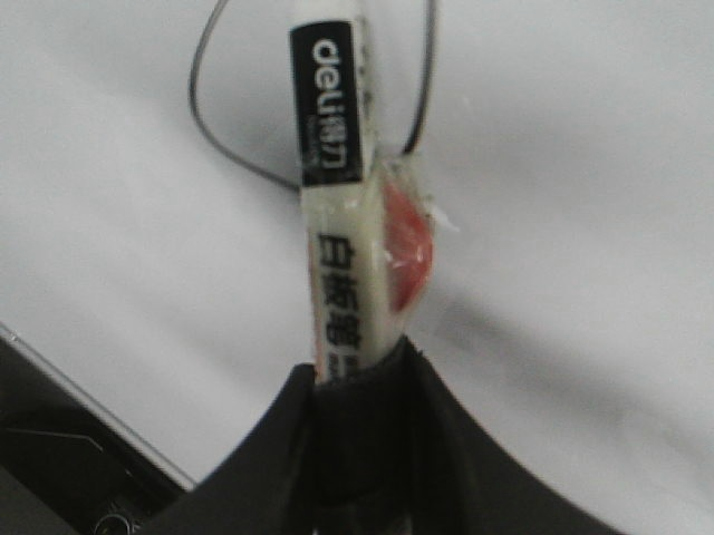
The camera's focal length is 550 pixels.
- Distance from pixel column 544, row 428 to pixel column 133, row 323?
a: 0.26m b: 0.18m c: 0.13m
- b
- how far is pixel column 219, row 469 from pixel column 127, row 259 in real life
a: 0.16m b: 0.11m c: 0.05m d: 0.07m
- a
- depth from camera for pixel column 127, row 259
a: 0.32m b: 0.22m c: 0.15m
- b
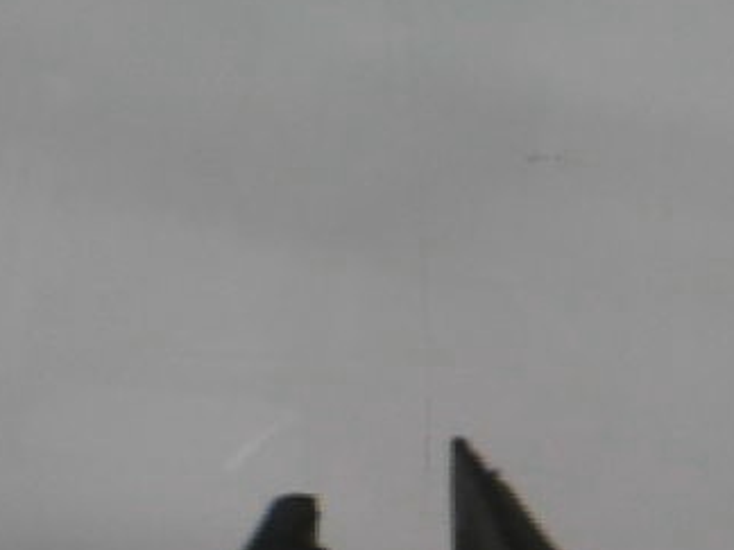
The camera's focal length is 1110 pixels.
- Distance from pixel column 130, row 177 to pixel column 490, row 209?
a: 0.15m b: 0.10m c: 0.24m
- b
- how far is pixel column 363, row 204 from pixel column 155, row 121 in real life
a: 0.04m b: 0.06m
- b
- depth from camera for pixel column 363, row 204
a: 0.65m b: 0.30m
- b
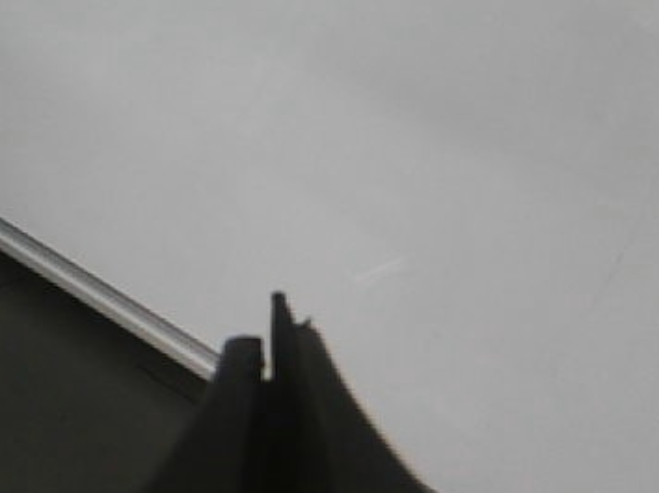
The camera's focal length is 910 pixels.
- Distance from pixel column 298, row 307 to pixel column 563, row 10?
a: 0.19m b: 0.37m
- a
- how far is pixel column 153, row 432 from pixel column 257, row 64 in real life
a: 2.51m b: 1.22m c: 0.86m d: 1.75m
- c
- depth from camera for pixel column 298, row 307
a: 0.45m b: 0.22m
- a
